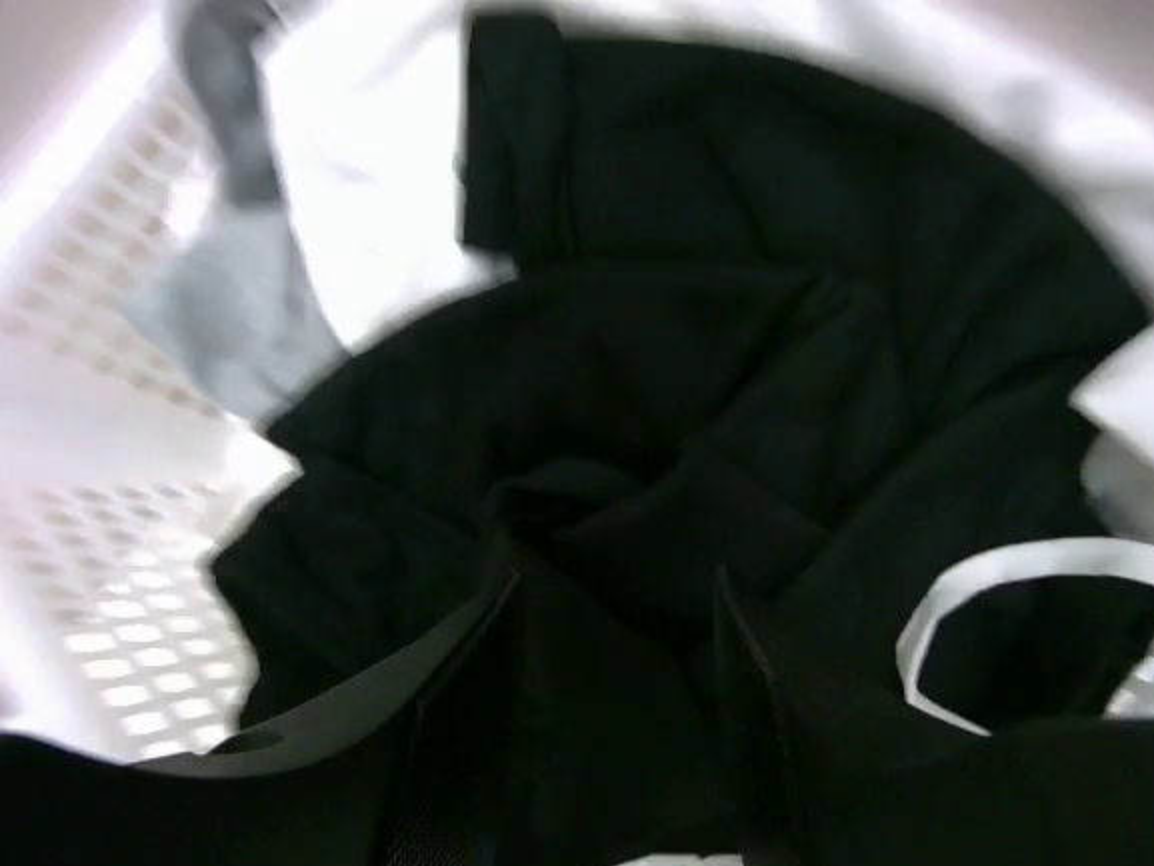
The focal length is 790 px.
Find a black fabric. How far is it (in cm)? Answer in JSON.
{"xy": [797, 331], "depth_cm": 17.6}
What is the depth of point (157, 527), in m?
0.264
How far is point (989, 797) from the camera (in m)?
0.041
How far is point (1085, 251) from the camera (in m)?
0.147
